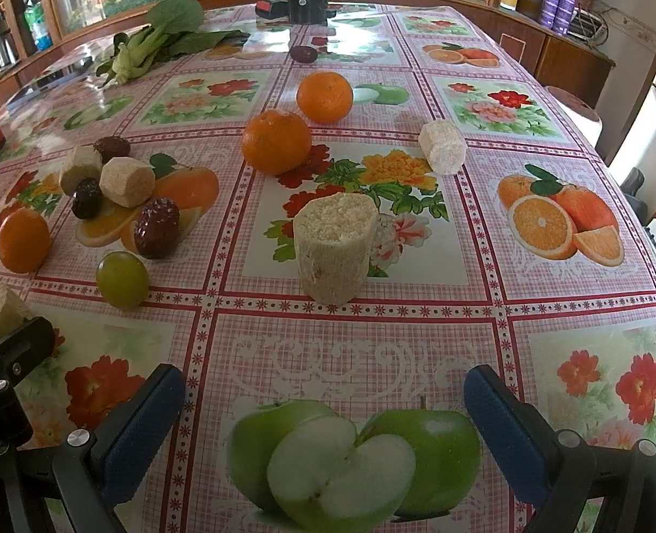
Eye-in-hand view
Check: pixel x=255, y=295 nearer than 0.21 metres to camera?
yes
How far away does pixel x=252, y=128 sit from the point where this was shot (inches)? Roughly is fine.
I'd say 6 inches.
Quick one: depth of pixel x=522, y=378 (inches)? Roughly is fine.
Estimated at 4 inches.
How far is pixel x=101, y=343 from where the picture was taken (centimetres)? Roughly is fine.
Depth: 12 centimetres.
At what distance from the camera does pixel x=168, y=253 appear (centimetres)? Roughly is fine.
Depth: 14 centimetres.
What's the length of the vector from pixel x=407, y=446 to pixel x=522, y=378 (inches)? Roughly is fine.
2 inches
